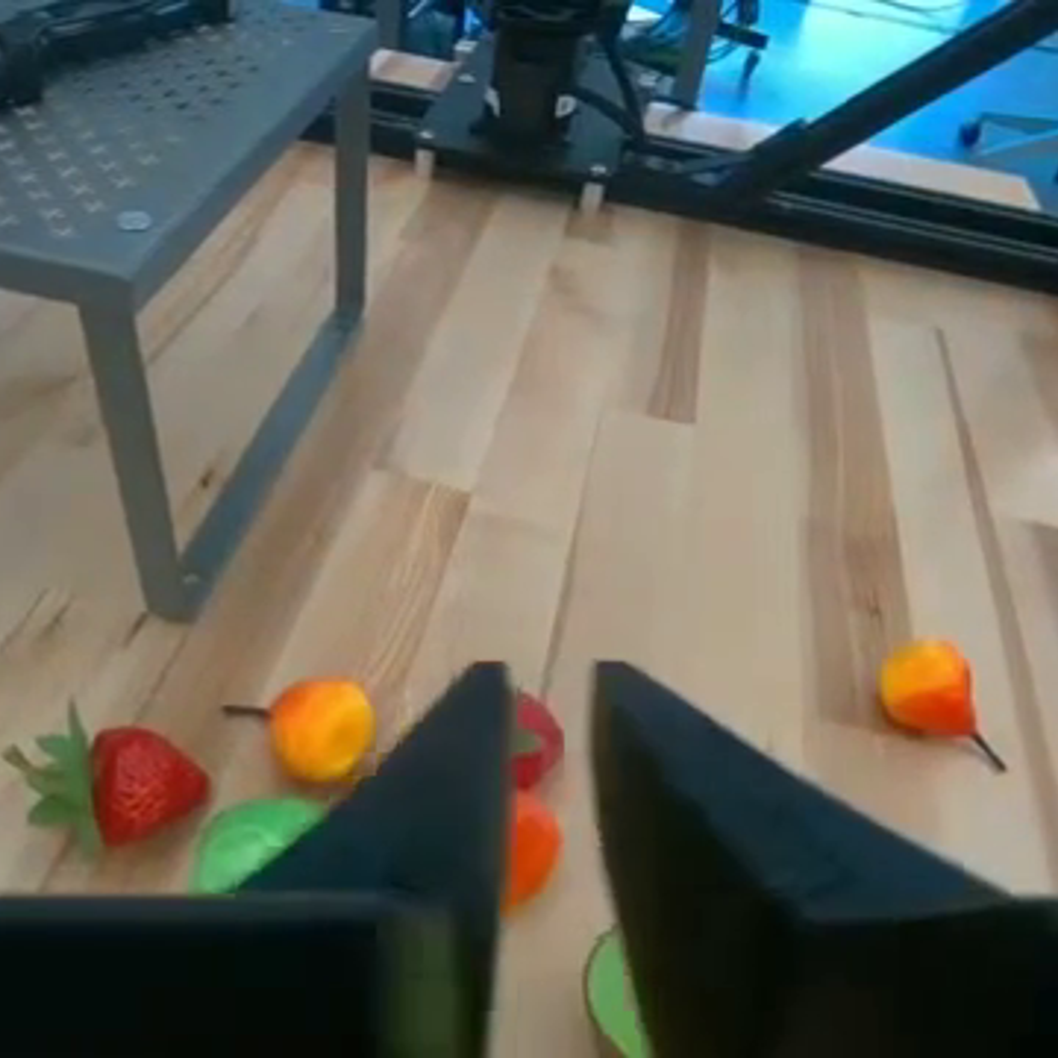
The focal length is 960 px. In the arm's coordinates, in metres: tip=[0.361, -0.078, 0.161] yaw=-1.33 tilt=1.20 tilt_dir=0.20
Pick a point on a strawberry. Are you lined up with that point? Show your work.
Strawberry: pixel (121, 783)
Spot straight below the gripper: below the picture
Offset right in the picture ≈ -0.091 m
Offset up in the picture ≈ 0.076 m
Picture right, in the arm's axes = (cos(yaw), sin(yaw)) = (cos(-1.33), sin(-1.33)) = (0.238, -0.971)
Picture up, in the arm's axes = (-sin(yaw), cos(yaw)) = (0.971, 0.238)
Move = offset right × picture right + offset up × picture up = -0.091 × (0.238, -0.971) + 0.076 × (0.971, 0.238) = (0.052, 0.106) m
Goal = tip + move = (0.361, -0.078) + (0.052, 0.106) = (0.413, 0.028) m
Length of the move = √(0.052² + 0.106²) = 0.118 m
Lined up (within 0.02 m)? 0.118 ≥ 0.02, so no
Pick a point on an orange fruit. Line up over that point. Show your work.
Orange fruit: pixel (533, 821)
Spot straight below the gripper: below the picture
Offset right in the picture ≈ 0.020 m
Offset up in the picture ≈ 0.073 m
Picture right, in the arm's axes = (cos(yaw), sin(yaw)) = (cos(-1.33), sin(-1.33)) = (0.238, -0.971)
Picture up, in the arm's axes = (-sin(yaw), cos(yaw)) = (0.971, 0.238)
Move = offset right × picture right + offset up × picture up = 0.020 × (0.238, -0.971) + 0.073 × (0.971, 0.238) = (0.076, -0.002) m
Goal = tip + move = (0.361, -0.078) + (0.076, -0.002) = (0.437, -0.080) m
Length of the move = √(0.076² + (-0.002)²) = 0.076 m
Lined up before the move (within 0.02 m)? 0.076 ≥ 0.02, so no
